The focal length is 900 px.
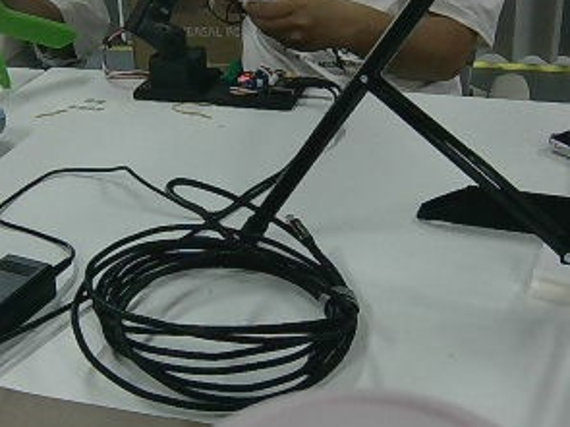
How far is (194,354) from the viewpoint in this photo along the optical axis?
60.5cm

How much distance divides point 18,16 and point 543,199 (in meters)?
0.687

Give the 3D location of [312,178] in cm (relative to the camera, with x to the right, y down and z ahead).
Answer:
(2.7, -3.4, 88.6)

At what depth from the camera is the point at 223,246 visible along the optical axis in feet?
2.433

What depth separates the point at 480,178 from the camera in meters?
0.667

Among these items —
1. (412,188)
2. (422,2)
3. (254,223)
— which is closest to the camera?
(422,2)

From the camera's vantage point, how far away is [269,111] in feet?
3.409

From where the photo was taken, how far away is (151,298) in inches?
27.55

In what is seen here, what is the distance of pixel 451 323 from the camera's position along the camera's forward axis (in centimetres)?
66.4

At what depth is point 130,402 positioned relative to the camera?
59.4 centimetres

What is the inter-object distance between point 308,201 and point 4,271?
28.9 cm

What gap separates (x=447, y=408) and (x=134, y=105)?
0.968m

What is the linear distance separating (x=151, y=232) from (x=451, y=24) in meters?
0.836

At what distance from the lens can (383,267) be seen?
0.735 meters

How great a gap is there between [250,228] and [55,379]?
21.4 cm

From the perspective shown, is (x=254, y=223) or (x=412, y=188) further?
(x=412, y=188)

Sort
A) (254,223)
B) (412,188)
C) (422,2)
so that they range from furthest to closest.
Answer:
(412,188), (254,223), (422,2)

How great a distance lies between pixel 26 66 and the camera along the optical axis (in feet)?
3.992

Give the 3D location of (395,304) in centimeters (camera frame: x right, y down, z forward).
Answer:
(8.4, 7.0, 68.9)

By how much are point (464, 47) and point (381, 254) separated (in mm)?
773

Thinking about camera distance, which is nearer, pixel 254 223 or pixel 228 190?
pixel 254 223

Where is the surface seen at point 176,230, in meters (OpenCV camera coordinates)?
(-0.089, 0.014, 0.743)
